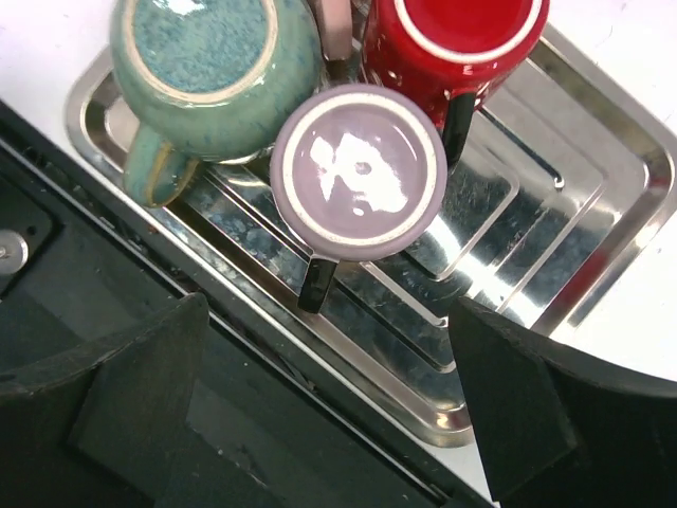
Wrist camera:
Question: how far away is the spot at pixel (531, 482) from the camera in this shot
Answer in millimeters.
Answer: roughly 88 millimeters

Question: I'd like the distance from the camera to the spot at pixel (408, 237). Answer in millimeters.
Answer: roughly 191 millimeters

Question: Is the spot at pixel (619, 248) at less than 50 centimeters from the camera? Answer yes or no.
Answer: yes

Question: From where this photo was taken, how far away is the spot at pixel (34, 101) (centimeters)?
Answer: roughly 27.4 centimeters

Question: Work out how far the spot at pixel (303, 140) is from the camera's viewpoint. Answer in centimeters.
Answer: roughly 19.0 centimeters

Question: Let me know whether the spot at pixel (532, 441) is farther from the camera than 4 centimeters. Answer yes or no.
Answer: yes

